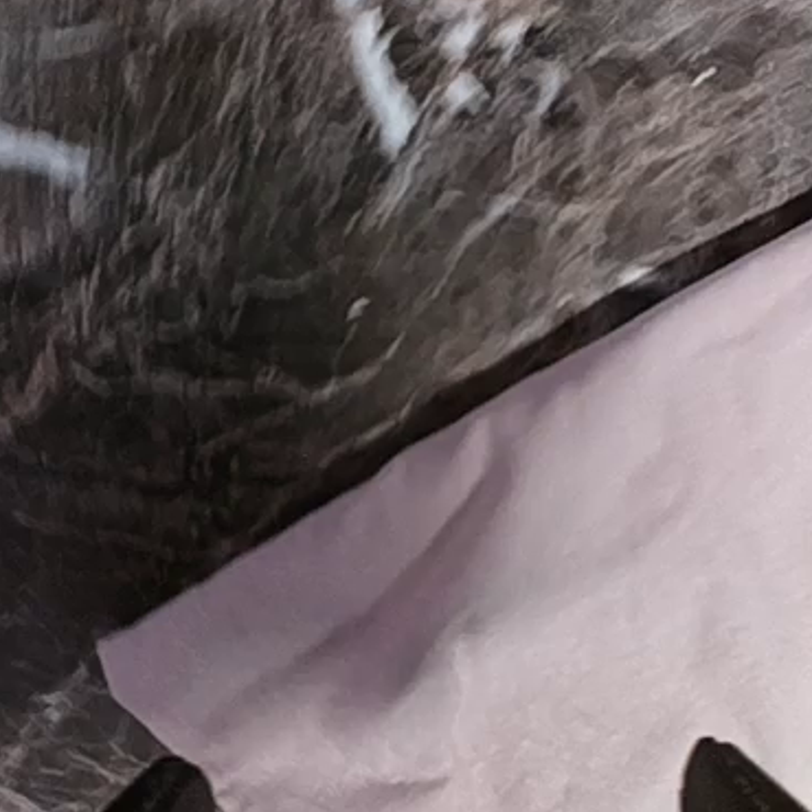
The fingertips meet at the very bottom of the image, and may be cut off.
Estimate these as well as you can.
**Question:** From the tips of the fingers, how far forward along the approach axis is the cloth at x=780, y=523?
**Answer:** The cloth at x=780, y=523 lies ahead of the gripper tips, along the gripper axis, by 6.7 centimeters.

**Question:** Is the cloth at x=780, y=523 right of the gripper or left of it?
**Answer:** Horizontally, the cloth at x=780, y=523 is offset from the gripper to the right.

